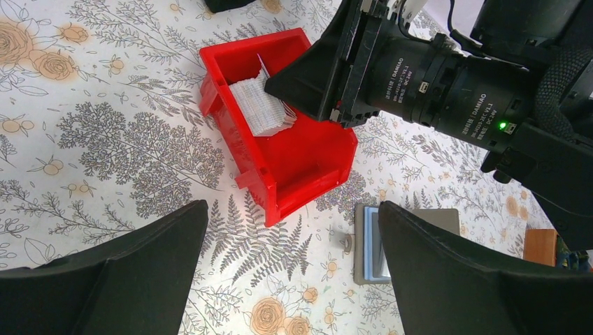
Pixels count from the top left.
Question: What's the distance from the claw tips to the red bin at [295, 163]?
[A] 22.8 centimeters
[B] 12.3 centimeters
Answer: [A]

